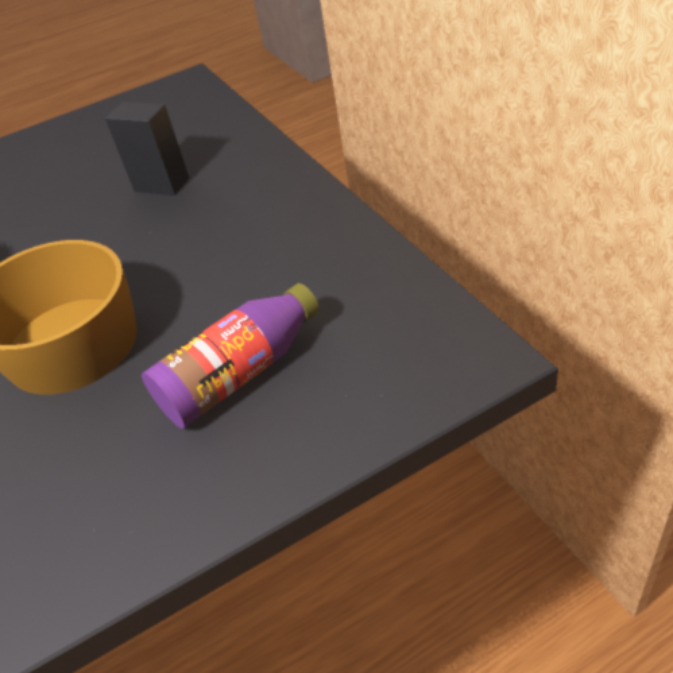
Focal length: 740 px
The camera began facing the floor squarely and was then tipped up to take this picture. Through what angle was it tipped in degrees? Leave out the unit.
46

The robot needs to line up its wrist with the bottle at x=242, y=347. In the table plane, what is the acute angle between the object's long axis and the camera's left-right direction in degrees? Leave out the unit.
43

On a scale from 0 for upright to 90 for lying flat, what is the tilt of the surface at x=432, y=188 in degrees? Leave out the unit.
0

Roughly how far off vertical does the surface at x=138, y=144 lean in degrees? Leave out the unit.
0

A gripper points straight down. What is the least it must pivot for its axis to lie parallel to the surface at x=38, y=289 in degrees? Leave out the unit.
9

